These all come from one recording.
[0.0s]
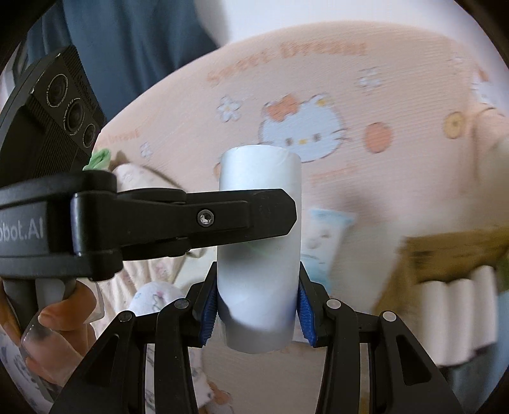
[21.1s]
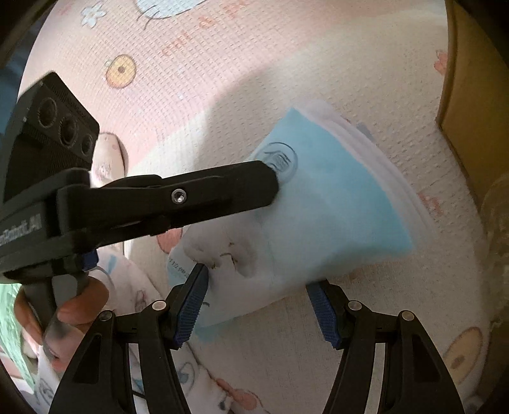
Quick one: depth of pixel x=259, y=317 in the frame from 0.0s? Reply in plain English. It's 8.6 centimetres away.
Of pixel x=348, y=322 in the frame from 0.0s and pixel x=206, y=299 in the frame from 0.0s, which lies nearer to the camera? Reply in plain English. That would be pixel x=348, y=322 in the frame from 0.0s.
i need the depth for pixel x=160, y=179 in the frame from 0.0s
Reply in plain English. Roughly 49.7 centimetres.
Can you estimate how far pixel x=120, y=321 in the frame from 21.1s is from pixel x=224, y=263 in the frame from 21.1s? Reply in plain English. Around 7.0 centimetres, point to point.
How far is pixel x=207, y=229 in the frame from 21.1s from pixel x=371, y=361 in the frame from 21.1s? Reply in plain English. About 10.5 centimetres apart.
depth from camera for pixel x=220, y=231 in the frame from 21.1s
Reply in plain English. 11.1 centimetres.
